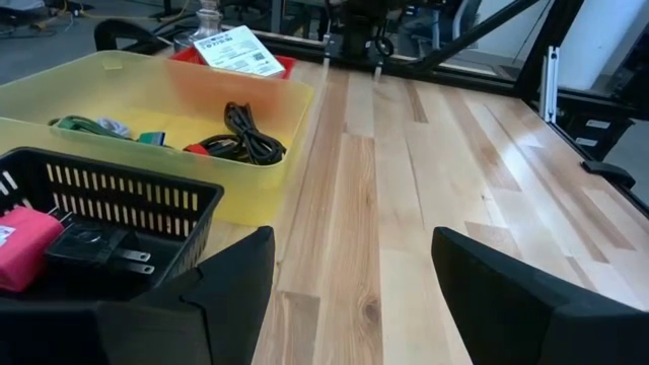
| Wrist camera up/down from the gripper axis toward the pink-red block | down |
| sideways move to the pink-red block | left 19 cm |
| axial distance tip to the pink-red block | 7 cm |
